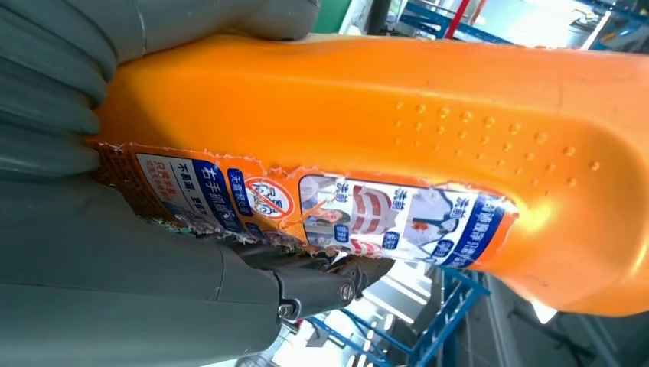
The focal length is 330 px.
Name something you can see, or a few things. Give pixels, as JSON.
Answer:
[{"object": "torn label", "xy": [321, 210]}]

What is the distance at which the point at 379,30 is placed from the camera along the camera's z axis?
33.81 inches
